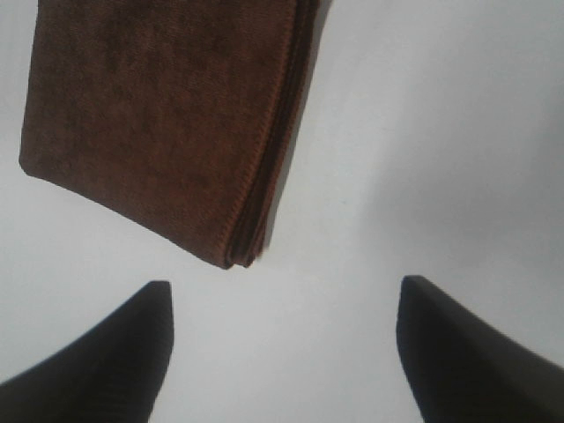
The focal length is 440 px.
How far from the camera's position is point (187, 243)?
0.230 meters

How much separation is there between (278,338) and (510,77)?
17.1 cm

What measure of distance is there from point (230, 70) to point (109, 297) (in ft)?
0.571

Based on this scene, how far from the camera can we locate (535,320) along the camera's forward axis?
19.2cm

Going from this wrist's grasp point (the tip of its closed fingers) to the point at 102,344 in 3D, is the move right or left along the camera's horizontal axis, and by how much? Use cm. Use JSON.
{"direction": "left", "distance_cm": 3.4}

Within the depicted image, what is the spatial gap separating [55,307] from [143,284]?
0.084 m

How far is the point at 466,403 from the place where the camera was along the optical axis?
0.083 meters

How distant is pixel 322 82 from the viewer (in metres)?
0.216

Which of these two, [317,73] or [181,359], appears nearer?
[317,73]

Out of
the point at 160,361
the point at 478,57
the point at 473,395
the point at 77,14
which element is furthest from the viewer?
the point at 77,14

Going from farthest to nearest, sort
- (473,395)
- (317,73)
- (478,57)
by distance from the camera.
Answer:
1. (317,73)
2. (478,57)
3. (473,395)

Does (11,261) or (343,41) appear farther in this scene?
(11,261)

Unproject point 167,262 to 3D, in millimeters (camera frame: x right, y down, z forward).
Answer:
(-69, 40, 269)

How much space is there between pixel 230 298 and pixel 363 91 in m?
0.135

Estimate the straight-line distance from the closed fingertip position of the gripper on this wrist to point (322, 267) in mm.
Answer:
110

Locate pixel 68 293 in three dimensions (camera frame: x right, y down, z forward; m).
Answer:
(-0.148, 0.067, 0.307)

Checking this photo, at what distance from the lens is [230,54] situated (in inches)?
8.27

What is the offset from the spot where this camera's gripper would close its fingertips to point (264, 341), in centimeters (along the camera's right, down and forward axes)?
(-1.0, 5.0, 12.7)

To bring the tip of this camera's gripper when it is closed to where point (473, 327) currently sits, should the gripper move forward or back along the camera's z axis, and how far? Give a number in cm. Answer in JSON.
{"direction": "back", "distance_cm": 2.9}

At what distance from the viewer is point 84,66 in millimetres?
247

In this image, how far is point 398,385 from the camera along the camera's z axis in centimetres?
21.9

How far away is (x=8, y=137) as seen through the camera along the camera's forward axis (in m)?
0.311

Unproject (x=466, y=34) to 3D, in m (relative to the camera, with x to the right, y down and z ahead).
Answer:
(0.079, -0.069, 0.190)

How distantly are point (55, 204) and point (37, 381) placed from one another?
0.258 meters

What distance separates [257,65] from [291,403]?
18.0 cm

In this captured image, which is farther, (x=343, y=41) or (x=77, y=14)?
(x=77, y=14)

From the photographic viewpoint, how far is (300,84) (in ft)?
0.678
